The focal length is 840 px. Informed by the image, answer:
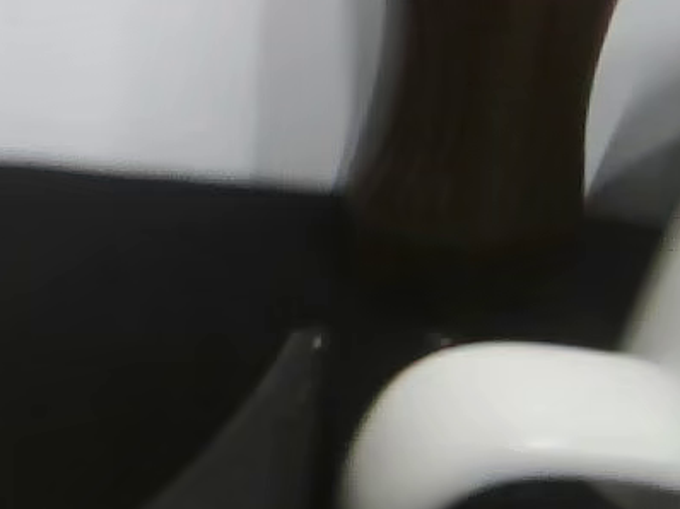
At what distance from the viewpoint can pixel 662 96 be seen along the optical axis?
251 millimetres

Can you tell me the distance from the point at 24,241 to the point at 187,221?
4.2cm

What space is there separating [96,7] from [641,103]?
0.534ft

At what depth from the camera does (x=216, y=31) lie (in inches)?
9.17

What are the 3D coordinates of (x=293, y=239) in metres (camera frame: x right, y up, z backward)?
(-0.013, 0.004, -0.235)

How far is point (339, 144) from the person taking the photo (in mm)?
250

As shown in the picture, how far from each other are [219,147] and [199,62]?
2.7cm

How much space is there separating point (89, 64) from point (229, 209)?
58 mm

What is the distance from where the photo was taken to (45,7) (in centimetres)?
23.0

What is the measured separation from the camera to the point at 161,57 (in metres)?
0.238

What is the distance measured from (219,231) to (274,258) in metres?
0.020

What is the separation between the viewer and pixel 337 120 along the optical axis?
24.6 centimetres

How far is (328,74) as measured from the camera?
0.782 feet

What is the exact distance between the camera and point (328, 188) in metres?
0.259

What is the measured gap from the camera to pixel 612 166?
10.31 inches

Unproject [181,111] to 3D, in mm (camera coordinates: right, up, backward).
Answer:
(-47, 42, -246)

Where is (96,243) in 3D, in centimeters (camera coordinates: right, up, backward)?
(-6.5, 0.3, -22.7)
